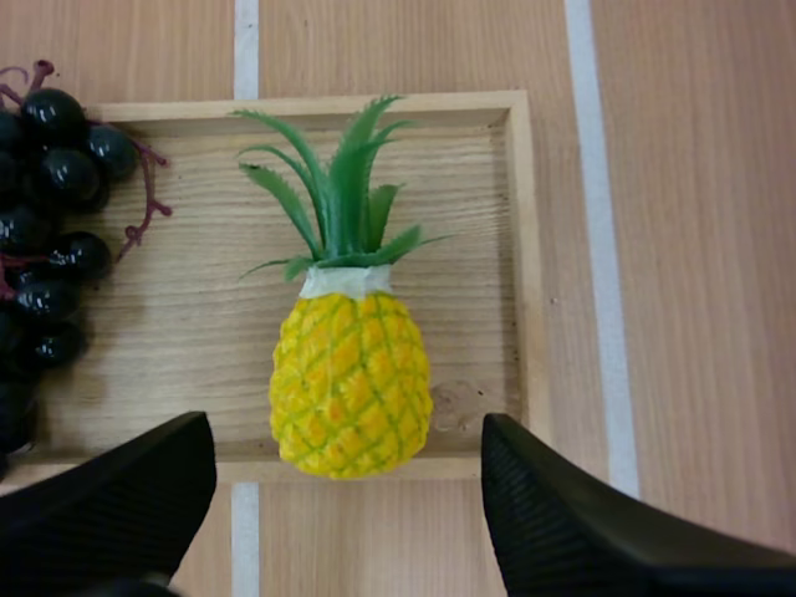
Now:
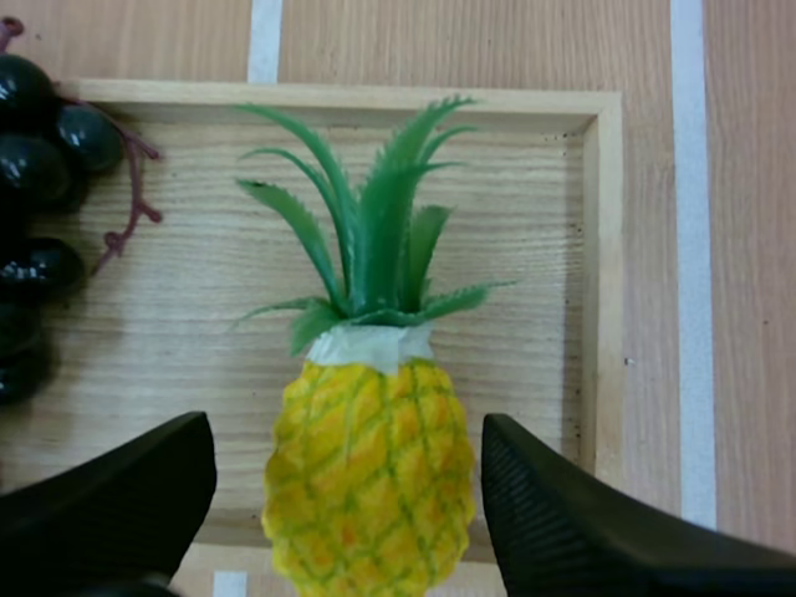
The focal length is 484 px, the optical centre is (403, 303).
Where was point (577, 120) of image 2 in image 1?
[496, 113]
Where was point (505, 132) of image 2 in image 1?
[443, 127]
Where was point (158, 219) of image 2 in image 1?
[169, 213]
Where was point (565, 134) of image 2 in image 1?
[489, 126]
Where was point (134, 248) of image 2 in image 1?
[150, 237]
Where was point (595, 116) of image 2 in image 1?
[508, 109]
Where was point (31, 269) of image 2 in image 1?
[71, 256]
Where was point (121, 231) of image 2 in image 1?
[138, 225]
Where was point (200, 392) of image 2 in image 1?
[212, 348]
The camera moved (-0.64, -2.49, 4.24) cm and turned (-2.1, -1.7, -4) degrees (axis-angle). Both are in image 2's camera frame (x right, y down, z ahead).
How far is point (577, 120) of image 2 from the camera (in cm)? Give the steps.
Same point in image 1: (496, 113)
Lens distortion: small
Corrected for the turn = (496, 113) rotated by (2.1, 1.7, 4) degrees = (526, 99)
Shift in x = 526 − 577 = -51 px
Pixels from centre = 526 − 403 = 123 px
Depth = (focal length × move right − pixels from centre × move ahead) ÷ shift = (484 × (-0.64) − 123 × 4.24) ÷ (-51) = (-309.76 − 521.52) ÷ (-51) = -831.28 ÷ (-51) = 16.3 cm
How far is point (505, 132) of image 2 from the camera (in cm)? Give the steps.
Same point in image 1: (443, 127)
Lens distortion: small
Corrected for the turn = (443, 127) rotated by (2.1, 1.7, 4) degrees = (471, 110)
Shift in x = 471 − 505 = -34 px
Pixels from centre = 471 − 403 = 68 px
Depth = (focal length × move right − pixels from centre × move ahead) ÷ shift = (484 × (-0.64) − 68 × 4.24) ÷ (-34) = (-309.76 − 288.32) ÷ (-34) = -598.08 ÷ (-34) = 17.6 cm
